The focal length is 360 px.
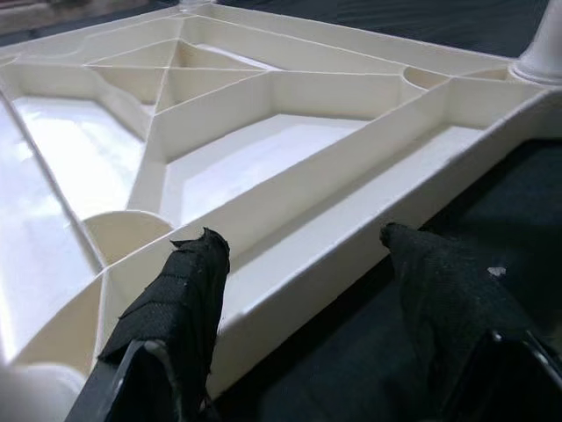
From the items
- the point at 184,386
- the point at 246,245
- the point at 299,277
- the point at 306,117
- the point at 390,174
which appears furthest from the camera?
the point at 306,117

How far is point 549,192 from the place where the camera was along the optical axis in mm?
184

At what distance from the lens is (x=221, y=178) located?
218 mm

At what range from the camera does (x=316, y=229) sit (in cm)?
17.4

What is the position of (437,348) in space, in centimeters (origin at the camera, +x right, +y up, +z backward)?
(3.1, -2.8, -7.2)

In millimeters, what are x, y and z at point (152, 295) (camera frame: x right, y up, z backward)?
(-25, -16, -69)

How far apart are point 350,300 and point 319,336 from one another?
0.02 meters

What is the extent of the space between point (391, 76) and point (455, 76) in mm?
47

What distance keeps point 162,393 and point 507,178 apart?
20.2 centimetres

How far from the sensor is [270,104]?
0.889 feet

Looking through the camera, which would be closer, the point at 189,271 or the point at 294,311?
the point at 189,271

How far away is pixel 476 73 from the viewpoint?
0.765 ft

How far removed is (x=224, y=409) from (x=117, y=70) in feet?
0.88

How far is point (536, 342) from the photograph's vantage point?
2.21 inches

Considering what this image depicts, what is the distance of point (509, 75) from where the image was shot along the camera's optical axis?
227mm

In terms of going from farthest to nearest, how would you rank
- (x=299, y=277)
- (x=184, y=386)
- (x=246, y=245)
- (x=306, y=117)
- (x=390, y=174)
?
(x=306, y=117) → (x=390, y=174) → (x=246, y=245) → (x=299, y=277) → (x=184, y=386)

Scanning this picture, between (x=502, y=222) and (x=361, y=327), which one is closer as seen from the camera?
(x=361, y=327)

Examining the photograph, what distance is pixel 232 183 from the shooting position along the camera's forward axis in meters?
0.21

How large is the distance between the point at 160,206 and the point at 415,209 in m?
0.13

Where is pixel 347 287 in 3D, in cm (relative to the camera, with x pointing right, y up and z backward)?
(2.7, -3.2, -15.0)

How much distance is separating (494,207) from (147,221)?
0.548 feet

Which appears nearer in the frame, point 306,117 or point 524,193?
point 524,193

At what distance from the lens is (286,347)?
13.6 centimetres
